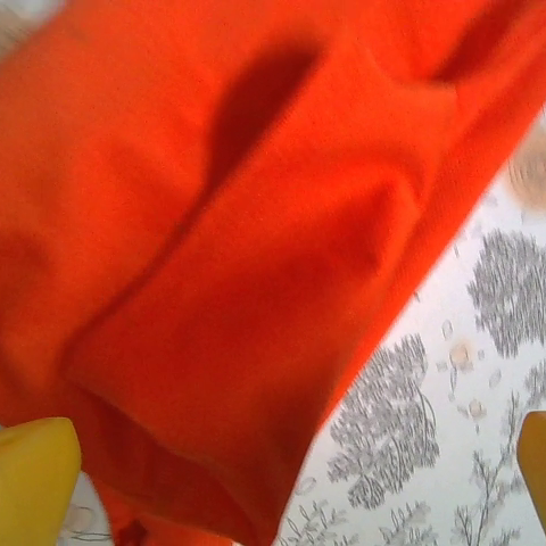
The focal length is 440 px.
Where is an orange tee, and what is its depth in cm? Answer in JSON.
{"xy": [206, 250], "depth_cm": 14.2}
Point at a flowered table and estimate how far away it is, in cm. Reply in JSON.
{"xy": [512, 330], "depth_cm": 20.7}
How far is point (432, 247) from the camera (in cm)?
18.4
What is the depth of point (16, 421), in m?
0.146
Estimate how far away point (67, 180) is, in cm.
13.9
